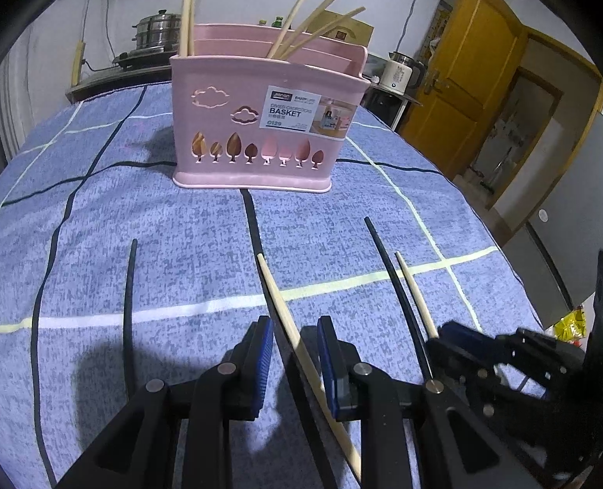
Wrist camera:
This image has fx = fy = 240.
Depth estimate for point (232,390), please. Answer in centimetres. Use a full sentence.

The camera is separated from point (232,390) by 6.8 cm.

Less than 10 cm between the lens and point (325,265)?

no

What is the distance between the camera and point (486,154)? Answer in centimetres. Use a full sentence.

The depth of point (486,154) is 256.7 cm.

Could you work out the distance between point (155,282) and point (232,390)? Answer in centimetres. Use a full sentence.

The Euclidean distance from point (155,282) to point (232,390) measures 8.7 cm.

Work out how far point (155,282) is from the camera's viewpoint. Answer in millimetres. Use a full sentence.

The depth of point (155,282) is 121 mm.

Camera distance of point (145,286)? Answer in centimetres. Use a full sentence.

From the lens, point (145,286) is about 11.7 cm away.

